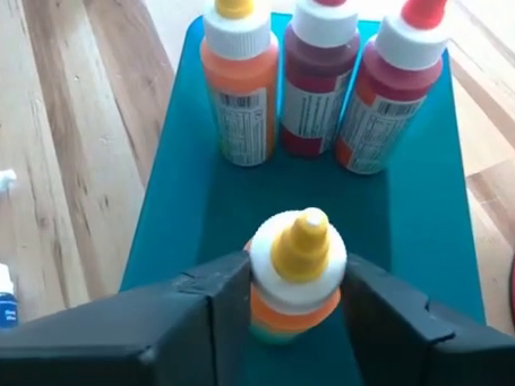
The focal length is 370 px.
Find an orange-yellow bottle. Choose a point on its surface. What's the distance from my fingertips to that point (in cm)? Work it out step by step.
Where the fingertips would meet: pixel (300, 266), depth ~ 10.9 cm
Orange-yellow bottle: pixel (239, 46), depth ~ 13.5 cm
Ahead = object depth - fingertip depth = 13.5 - 10.9 = 2.6 cm
Right of the fingertips ~ -2.0 cm
Down from the fingertips ~ -7.6 cm
Distance = sqrt(ahead**2 + right**2 + down**2) = sqrt(2.6**2 + (-2.0)**2 + (-7.6)**2) = 8.3 cm
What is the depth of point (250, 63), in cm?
14.1
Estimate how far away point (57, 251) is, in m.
0.20
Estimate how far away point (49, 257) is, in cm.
20.0
